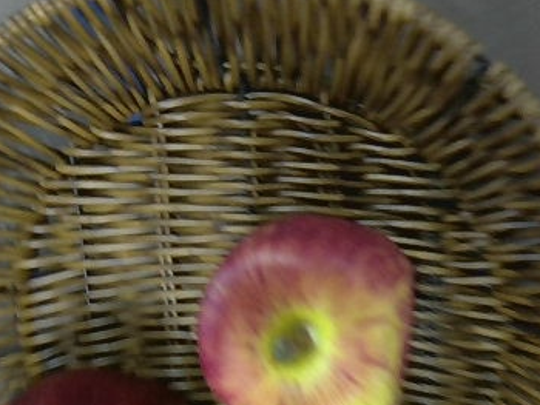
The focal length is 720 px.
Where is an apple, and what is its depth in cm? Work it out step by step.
Location: (304, 319)
Opposite edges: (199, 313), (406, 346)
Apparent span = √((406 - 199)² + (346 - 313)²) = 210 px
True span ≈ 6.7 cm
Depth = focal length × true span / apparent span = 720 × 6.7 / 210 = 23.0 cm
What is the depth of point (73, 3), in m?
0.228
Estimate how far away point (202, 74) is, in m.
0.255
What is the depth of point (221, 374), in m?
0.230
